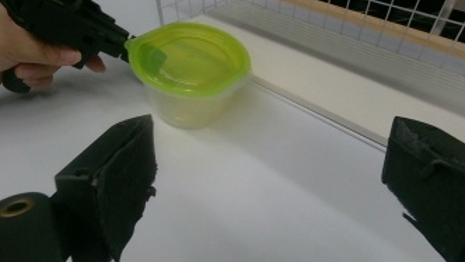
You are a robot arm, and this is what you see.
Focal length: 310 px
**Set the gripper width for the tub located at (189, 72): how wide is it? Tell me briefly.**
A gripper closing on the tub located at (189, 72) needs an opening of about 0.102 m.

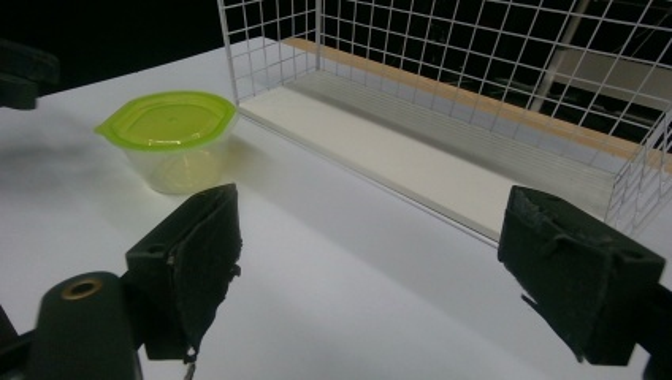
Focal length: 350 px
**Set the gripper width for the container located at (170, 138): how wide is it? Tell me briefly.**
A gripper closing on the container located at (170, 138) needs an opening of about 0.100 m.

